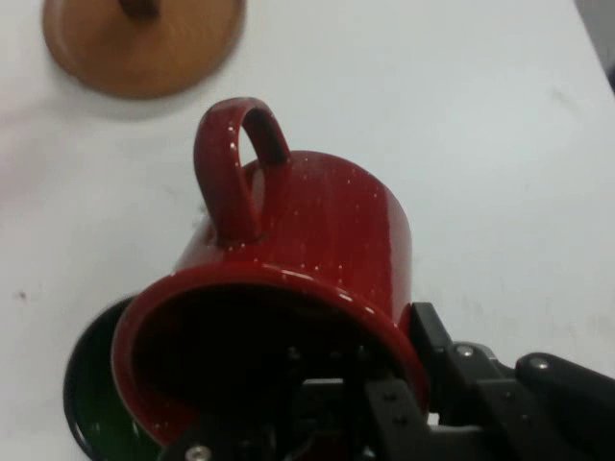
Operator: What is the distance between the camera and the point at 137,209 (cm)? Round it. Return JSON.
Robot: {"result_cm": 40}
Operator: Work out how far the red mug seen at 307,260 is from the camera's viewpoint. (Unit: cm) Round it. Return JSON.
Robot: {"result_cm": 13}
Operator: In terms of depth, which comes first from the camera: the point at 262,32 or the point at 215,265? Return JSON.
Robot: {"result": "point at 215,265"}
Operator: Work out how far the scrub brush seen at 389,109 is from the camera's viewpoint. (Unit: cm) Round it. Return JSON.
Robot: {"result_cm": null}
